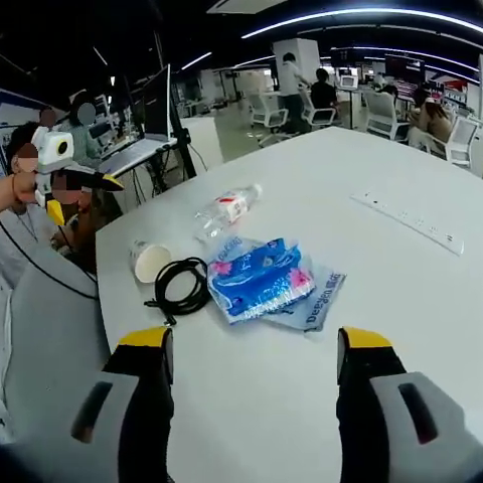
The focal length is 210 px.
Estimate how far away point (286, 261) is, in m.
0.288
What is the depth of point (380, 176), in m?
0.510
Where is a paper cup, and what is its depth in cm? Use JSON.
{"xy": [149, 257], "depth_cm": 33.0}
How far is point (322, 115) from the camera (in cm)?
251.9
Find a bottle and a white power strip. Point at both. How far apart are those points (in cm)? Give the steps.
Bottle: pixel (220, 213), depth ≈ 40.3 cm
White power strip: pixel (396, 213), depth ≈ 38.0 cm
Gap in the image plane ≈ 37.4 cm
Depth gap = 40.3 - 38.0 = 2.3 cm
Total distance = √(gap in the image plane² + depth gap²) = √(37.4² + 2.3²) = 37.5 cm
